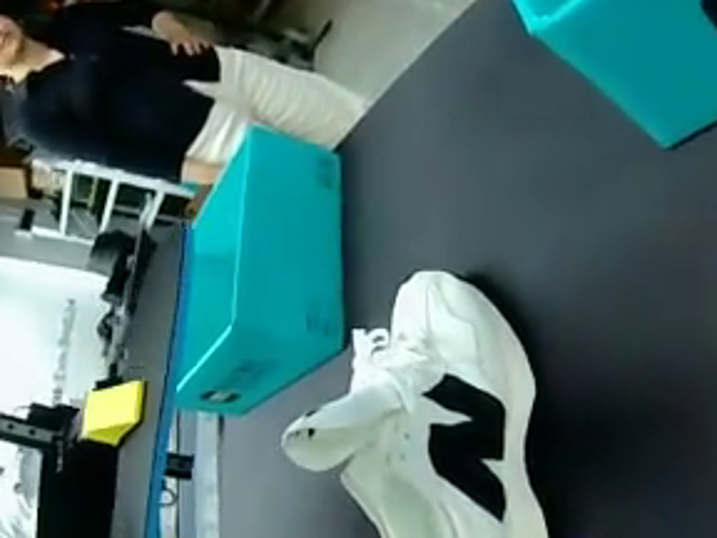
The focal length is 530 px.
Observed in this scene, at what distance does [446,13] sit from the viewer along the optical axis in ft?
7.22

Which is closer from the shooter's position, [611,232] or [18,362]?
[611,232]

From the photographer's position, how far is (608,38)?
233 mm

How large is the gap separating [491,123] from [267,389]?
1.573ft

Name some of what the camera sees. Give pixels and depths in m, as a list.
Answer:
- shoe (446, 464): 0.306 m

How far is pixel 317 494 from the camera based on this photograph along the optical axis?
0.59 metres

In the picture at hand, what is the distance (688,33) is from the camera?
21.9 cm

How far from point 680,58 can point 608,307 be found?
171 millimetres

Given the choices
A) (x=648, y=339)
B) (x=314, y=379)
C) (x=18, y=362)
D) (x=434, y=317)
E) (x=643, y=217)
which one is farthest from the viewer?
(x=18, y=362)

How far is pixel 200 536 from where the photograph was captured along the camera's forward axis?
97.1cm

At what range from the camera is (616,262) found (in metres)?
0.33

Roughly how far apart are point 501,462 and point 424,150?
0.36m

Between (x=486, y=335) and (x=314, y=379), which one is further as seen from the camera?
(x=314, y=379)

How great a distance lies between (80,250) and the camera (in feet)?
15.00

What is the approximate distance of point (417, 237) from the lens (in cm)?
53.6

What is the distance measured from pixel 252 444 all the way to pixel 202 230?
1.233 ft

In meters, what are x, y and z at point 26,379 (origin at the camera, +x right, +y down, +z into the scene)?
(-2.862, 0.809, 3.760)

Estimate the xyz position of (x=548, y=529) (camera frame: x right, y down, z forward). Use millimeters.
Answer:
(131, 175, 309)
